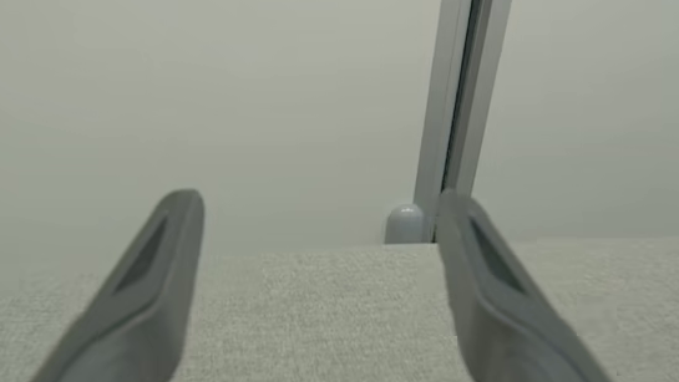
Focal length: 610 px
Which one is deeper in the image, pixel <328, 136> or pixel <597, 311>?
Answer: Pixel <328, 136>
Tell me the distance from the viewpoint to the grey post at <469, 50>.
Answer: Roughly 586 millimetres
Tell me the depth offset from pixel <54, 199> to pixel <511, 202>.
Answer: Roughly 90 millimetres
What's the range from the camera to pixel <665, 49>?
Answer: Roughly 598 millimetres
Which is closer to the camera if you compare pixel <543, 249> and pixel <333, 213>?
Answer: Pixel <543, 249>
Find the real distance, not the image one, between the grey post at <469, 50> and pixel <665, 49>.
Answer: Roughly 200 millimetres
Pixel <597, 311> is how far from pixel <54, 199>?
Answer: Roughly 478 millimetres
